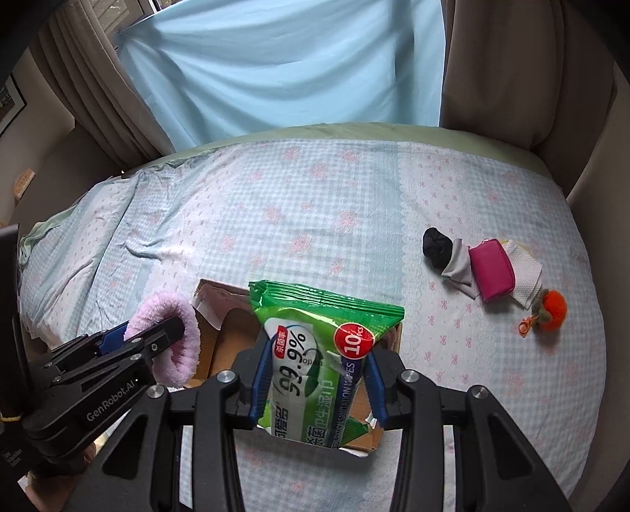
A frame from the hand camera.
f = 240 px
Question: Looking at this photo, what's the depth of the spot at [445, 379]?
Answer: 0.321 m

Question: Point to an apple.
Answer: no apple visible

Question: Find a magenta pouch. Give the pixel, then the depth in m.
Answer: [492, 272], 0.333 m

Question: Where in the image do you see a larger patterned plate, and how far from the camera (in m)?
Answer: not in view

Question: What's the camera's distance to the checked bedsheet at [315, 221]?
Answer: 0.497 m

